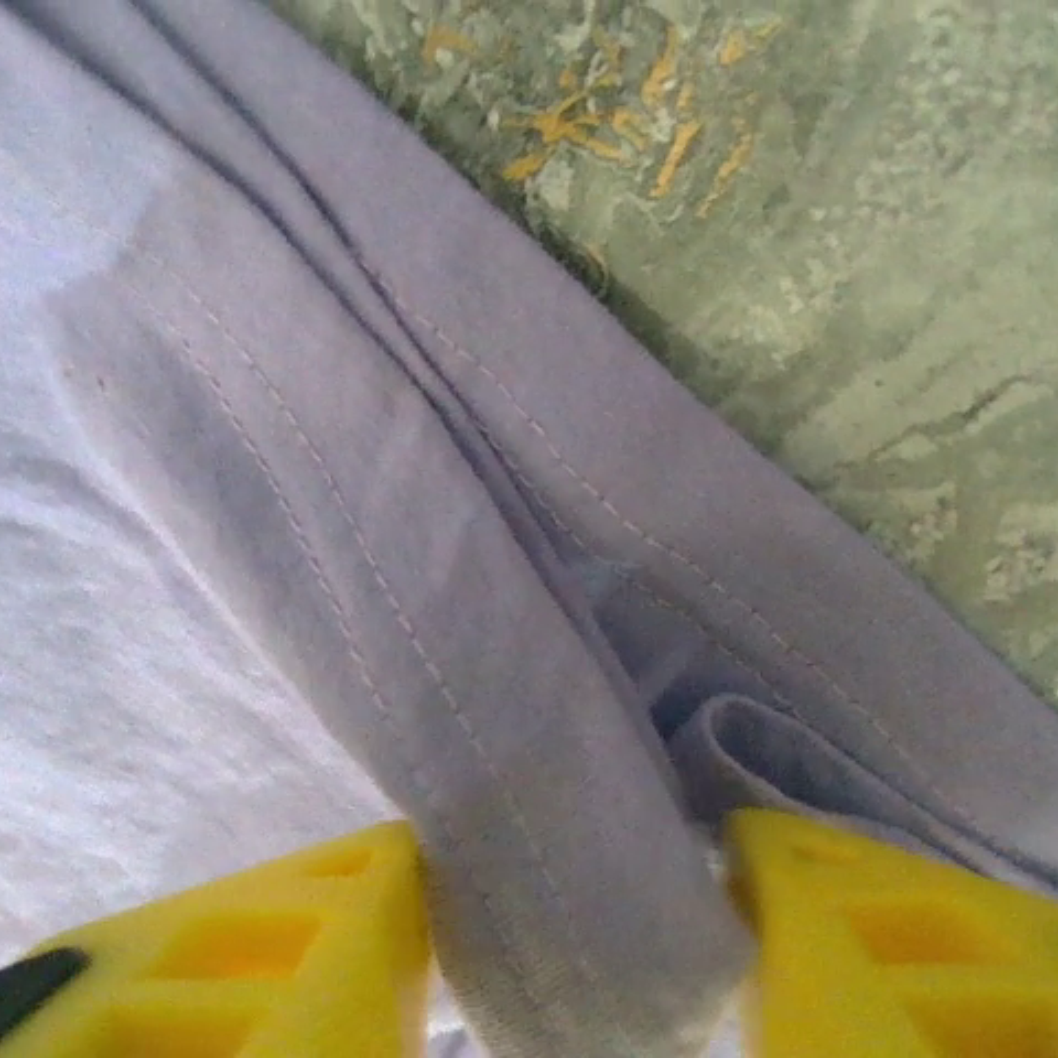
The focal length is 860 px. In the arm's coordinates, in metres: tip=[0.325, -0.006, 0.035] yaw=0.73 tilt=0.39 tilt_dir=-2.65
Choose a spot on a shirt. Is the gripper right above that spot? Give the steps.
Shirt: pixel (527, 730)
Going straight down, the gripper lands at: (581, 855)
Offset right in the image ≈ -0.005 m
Offset up in the image ≈ 0.017 m
Image right, in the arm's axes = (cos(yaw), sin(yaw)) = (cos(0.73), sin(0.73)) = (0.745, 0.667)
Image up, in the arm's axes = (-sin(yaw), cos(yaw)) = (-0.667, 0.745)
Move = offset right × image right + offset up × image up = -0.005 × (0.745, 0.667) + 0.017 × (-0.667, 0.745) = (-0.015, 0.009) m
Target = tip + move = (0.325, -0.006) + (-0.015, 0.009) = (0.310, 0.003) m
Distance to move = √((-0.015)² + 0.009²) = 0.017 m
Lined up (within 0.02 m)? 0.017 < 0.02, so yes
